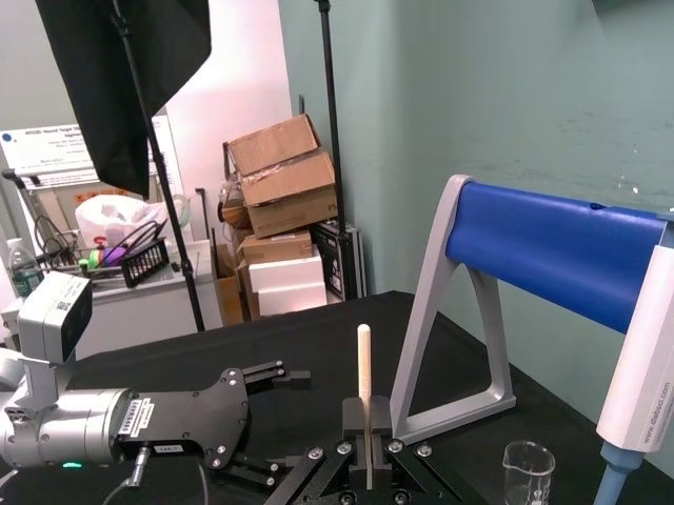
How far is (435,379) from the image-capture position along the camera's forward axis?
0.546 metres

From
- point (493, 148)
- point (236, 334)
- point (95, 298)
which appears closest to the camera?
point (236, 334)

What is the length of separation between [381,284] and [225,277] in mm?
1053

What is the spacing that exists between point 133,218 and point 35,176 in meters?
0.482

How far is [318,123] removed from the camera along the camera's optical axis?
6.904 feet

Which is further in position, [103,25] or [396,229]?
[396,229]

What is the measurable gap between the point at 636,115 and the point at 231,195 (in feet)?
5.872

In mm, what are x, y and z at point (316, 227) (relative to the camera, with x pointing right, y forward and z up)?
(-113, 1899, 144)

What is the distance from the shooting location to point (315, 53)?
76.76 inches

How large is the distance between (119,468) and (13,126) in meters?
2.568

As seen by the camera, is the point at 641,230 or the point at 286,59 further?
the point at 286,59

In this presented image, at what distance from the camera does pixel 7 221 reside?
91.30 inches

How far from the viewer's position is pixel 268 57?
96.02 inches

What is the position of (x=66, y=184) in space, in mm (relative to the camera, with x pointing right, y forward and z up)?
(-1030, 1542, 281)

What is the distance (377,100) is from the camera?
55.78 inches

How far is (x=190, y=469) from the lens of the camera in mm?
422

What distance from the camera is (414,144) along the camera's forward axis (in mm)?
1240

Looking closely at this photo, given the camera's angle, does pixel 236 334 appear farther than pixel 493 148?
No

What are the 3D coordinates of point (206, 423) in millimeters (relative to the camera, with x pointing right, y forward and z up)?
(-105, 322, -128)

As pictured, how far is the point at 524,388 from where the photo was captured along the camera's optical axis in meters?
0.508

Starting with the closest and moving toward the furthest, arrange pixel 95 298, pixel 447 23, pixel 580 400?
pixel 580 400 < pixel 447 23 < pixel 95 298

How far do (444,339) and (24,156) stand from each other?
263.4cm

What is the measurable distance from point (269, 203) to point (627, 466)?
65.92 inches
